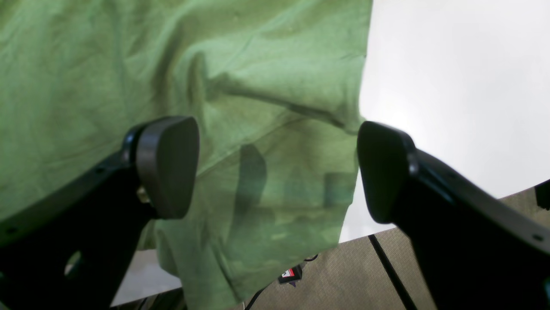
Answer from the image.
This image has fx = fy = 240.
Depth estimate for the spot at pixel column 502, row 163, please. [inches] 6.5 inches
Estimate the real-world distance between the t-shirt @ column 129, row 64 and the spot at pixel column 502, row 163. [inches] 11.5 inches
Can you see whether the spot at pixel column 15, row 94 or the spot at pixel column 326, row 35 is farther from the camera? the spot at pixel column 15, row 94
